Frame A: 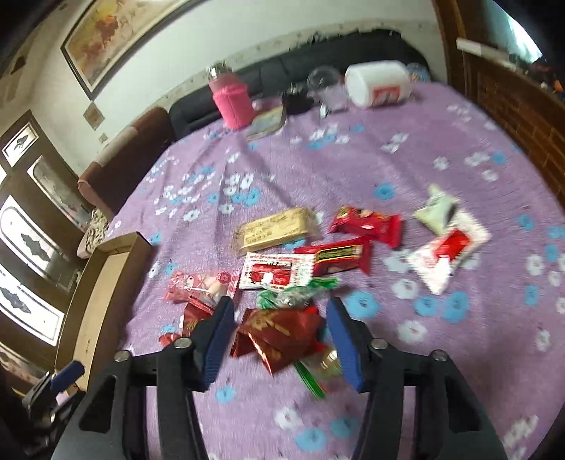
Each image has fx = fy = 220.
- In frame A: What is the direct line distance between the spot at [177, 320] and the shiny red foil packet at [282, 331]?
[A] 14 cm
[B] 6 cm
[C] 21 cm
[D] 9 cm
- A
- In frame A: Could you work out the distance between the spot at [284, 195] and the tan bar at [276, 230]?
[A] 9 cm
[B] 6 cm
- B
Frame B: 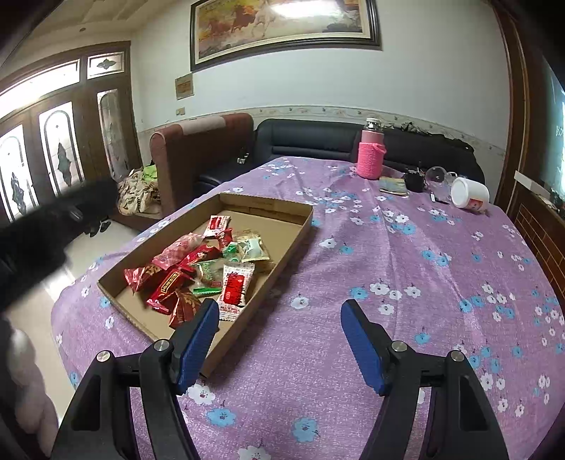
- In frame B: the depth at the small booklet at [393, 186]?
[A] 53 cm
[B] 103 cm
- A
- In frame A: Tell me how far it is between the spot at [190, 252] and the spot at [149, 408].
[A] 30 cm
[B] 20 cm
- B
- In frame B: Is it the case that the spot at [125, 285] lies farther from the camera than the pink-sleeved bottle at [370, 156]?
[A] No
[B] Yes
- A
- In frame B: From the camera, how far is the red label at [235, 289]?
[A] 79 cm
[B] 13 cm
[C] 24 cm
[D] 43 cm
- C
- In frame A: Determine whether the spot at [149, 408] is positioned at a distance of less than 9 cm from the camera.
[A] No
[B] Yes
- A
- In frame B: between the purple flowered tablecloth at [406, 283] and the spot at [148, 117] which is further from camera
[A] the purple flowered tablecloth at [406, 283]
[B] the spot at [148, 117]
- B
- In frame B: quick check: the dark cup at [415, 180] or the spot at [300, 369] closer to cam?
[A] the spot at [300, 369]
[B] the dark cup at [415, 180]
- A
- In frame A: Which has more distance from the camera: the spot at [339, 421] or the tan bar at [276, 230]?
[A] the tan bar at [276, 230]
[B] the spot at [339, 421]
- A
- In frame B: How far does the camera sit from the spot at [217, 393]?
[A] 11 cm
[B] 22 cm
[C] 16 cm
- C
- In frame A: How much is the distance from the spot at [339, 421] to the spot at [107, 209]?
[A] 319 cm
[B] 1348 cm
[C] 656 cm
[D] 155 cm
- D
